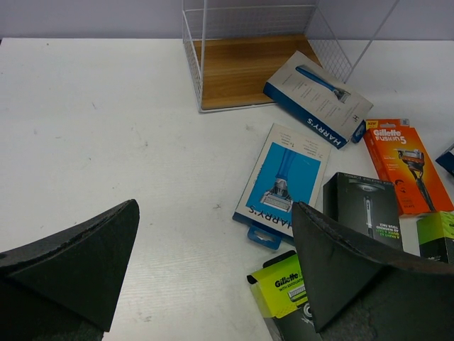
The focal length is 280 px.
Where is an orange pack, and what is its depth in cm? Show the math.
Pixel: (402, 163)
Edge pixels: (381, 120), (426, 212)
Span in pixels = sqrt((426 - 381)^2 + (212 - 120)^2) = 102 px
Actual span ≈ 19.3 cm
Depth = focal length * actual span / span in pixels = 280 * 19.3 / 102 = 53.0 cm
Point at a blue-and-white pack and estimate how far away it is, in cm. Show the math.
Pixel: (289, 170)
Edge pixels: (251, 175), (315, 203)
Span in pixels = sqrt((315 - 251)^2 + (203 - 175)^2) = 70 px
Actual span ≈ 10.8 cm
Depth = focal length * actual span / span in pixels = 280 * 10.8 / 70 = 43.2 cm
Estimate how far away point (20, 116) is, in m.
0.491
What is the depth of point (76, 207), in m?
0.427
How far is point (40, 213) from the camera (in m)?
0.417
